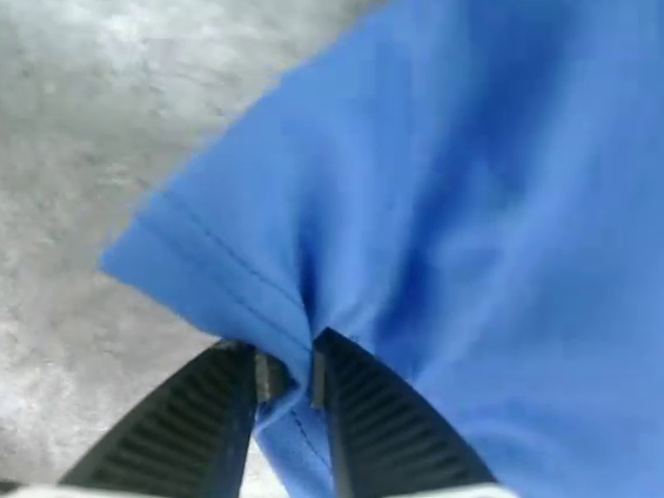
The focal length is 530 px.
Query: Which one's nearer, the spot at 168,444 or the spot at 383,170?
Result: spot at 168,444
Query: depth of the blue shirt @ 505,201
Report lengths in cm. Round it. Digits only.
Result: 12
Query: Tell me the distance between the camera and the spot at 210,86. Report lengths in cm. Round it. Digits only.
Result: 12
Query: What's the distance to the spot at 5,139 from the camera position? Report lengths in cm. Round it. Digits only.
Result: 13
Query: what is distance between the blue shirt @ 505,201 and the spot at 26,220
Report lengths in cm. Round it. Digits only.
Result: 12
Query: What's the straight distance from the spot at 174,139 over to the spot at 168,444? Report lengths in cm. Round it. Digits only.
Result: 7
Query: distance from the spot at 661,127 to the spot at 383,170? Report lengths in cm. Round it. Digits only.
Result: 6
